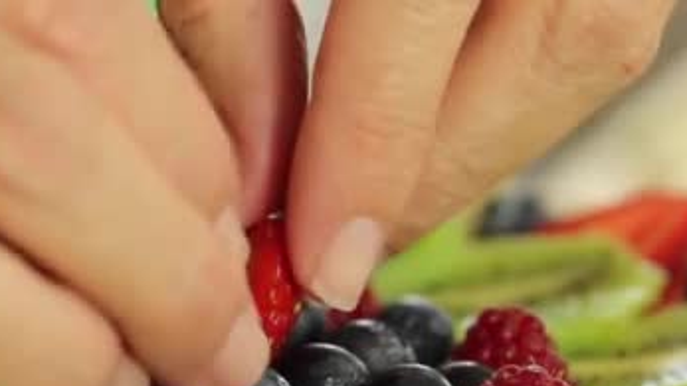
point-to-point distance the point at <491, 143>–the kiwi slice seen at <529, 278> ... 0.121 meters.
Euclidean distance the point at <398, 68> to the point at <76, 307> ... 0.056 meters.
farther target (the point at <30, 30>, the kiwi slice seen at <529, 278>) ... The kiwi slice seen at <529, 278>.
